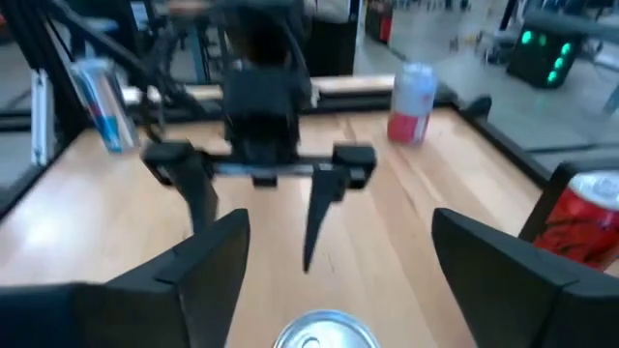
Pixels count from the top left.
Q: Side of the silver lid at x=594, y=185 with respect to the end effector: left or right?
A: Right
Q: Along the gripper's pointing direction, would the silver lid at x=594, y=185 lie beyond a 6 cm advance?
A: Yes
